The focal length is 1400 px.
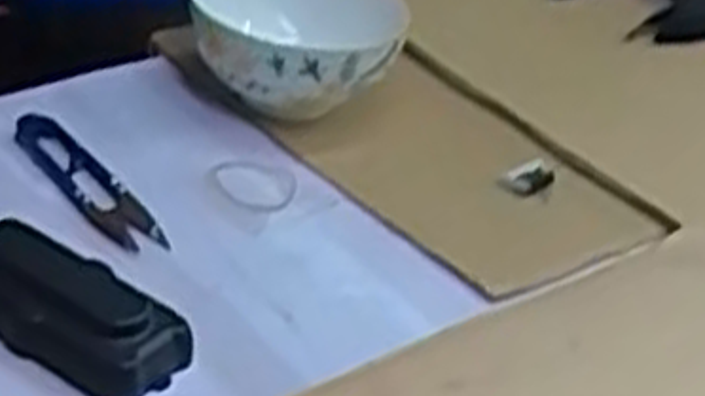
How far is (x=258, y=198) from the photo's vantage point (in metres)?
0.687

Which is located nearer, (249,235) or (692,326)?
(692,326)

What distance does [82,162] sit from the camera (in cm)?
68.1

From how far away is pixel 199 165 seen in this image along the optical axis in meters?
0.706

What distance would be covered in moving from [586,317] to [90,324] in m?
0.197

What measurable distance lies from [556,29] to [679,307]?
404 mm

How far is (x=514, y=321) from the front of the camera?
0.471 metres

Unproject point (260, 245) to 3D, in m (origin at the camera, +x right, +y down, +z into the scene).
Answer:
(-0.043, 0.022, 0.652)

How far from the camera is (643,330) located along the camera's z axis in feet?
1.569

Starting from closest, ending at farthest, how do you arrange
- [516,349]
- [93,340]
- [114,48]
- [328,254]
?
1. [516,349]
2. [93,340]
3. [328,254]
4. [114,48]

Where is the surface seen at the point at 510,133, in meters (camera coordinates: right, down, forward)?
(0.083, -0.034, 0.742)

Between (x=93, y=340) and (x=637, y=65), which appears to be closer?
(x=93, y=340)

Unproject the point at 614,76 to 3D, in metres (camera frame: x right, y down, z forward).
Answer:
(0.153, -0.071, 0.832)

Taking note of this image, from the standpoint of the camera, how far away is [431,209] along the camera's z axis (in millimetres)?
707

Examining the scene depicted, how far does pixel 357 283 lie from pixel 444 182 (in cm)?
10.5

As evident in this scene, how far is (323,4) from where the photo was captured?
0.769m

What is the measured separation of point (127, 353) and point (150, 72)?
10.66 inches

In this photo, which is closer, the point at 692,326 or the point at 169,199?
the point at 692,326

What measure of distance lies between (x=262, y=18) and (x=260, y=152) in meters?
0.078

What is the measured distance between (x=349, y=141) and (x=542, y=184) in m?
0.102

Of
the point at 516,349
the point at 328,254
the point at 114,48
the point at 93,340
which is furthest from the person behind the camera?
the point at 114,48

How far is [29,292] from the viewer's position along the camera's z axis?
22.28 inches

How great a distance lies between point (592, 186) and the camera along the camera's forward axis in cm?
72.9
